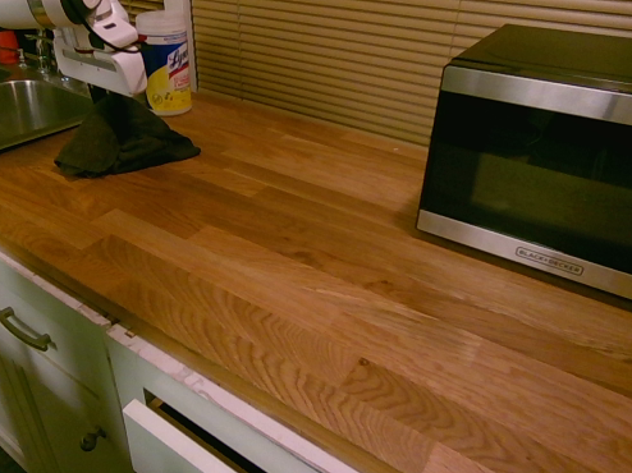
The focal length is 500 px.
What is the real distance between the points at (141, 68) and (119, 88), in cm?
5.1
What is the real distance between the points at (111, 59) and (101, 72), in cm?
5.9
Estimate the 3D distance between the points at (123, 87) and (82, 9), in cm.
15.0
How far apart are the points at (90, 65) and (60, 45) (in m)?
0.075
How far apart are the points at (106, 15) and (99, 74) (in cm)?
9.8
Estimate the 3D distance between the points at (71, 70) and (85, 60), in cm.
5.5
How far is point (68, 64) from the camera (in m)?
0.888
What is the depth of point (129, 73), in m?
0.803
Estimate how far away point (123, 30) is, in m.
0.796
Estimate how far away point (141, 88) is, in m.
0.829
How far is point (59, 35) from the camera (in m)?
0.869
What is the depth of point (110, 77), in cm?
83.0
